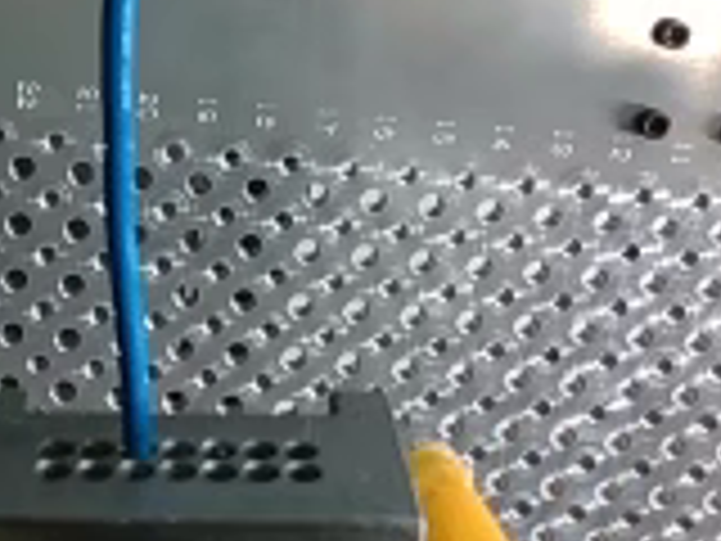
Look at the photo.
- Please report the distance between the lens and point 254,178. Round it.
- 0.46 metres
- From where this photo was taken, how far away is point 479,173? Round it.
- 0.47 metres
- How much distance separates the camera from point 385,353? Round it.
- 0.48 metres
- Depth to point 461,119, please. Round it.
- 0.46 metres
- how far point 461,119 from point 619,78
Round it.
- 0.05 metres
- Give me the direct distance from point 421,286 to point 479,173. Round it.
- 0.04 metres
